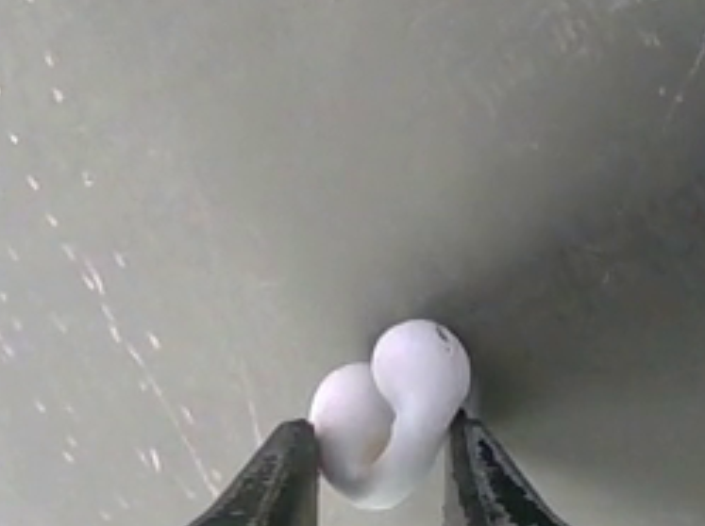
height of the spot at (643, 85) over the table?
0.000 m
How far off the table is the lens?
0.096 m
